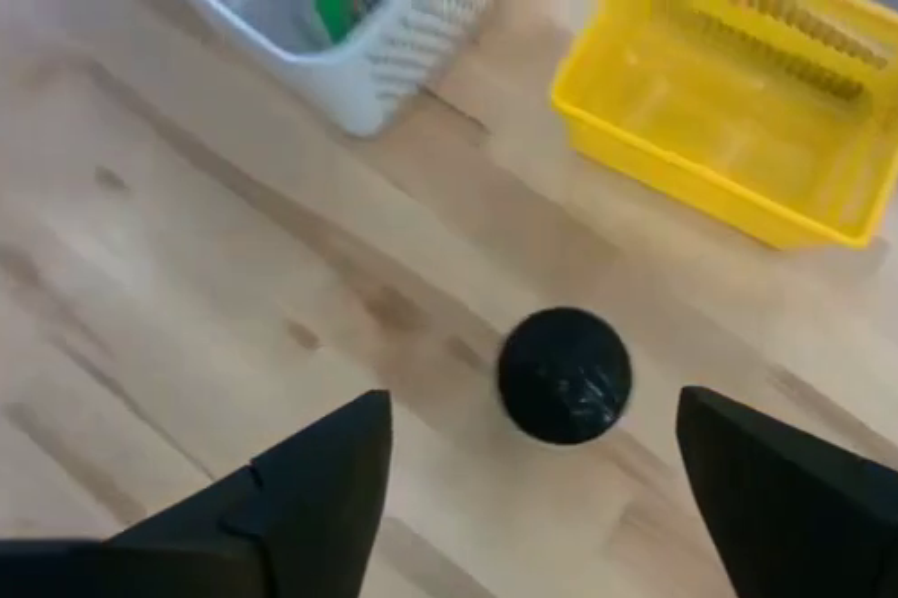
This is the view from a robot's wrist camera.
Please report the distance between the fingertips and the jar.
Distance is 7.4 centimetres.
